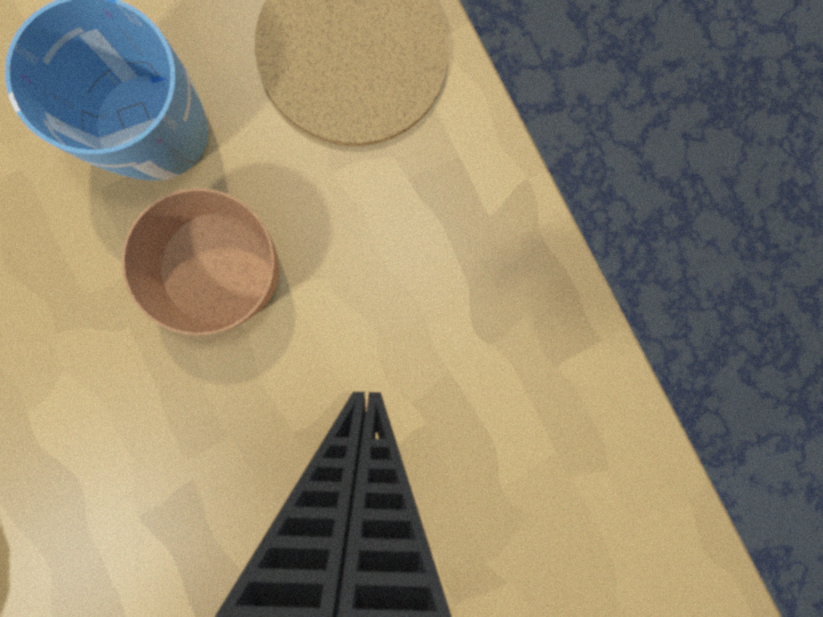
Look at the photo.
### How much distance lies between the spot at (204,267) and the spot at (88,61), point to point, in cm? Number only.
9.0

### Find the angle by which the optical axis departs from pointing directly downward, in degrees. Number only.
5

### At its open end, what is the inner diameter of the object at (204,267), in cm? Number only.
5.4

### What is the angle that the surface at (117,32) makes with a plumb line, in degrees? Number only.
3

